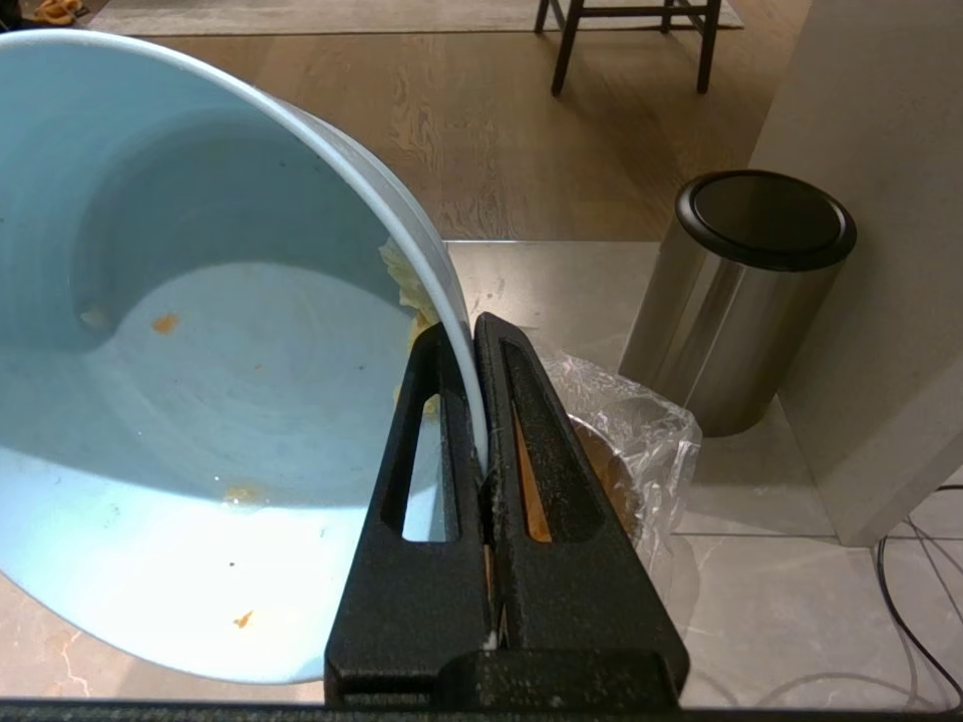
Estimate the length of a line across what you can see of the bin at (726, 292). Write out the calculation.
Physical span ≈ 20.1 cm
Edge pixels: (658, 256), (804, 334)
Span in pixels = √((804 − 658)² + (334 − 256)²) = 166 px
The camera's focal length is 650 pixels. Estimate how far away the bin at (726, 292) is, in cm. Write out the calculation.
Distance from the camera = focal length × physical span / span in pixels = 650 × 20.1 / 166 = 78.7 cm
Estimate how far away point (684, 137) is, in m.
1.507
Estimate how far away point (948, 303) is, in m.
0.643
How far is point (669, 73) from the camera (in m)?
1.735
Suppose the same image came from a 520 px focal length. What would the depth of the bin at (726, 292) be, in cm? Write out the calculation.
Distance from the camera = focal length × physical span / span in pixels = 520 × 20.1 / 166 = 63.0 cm
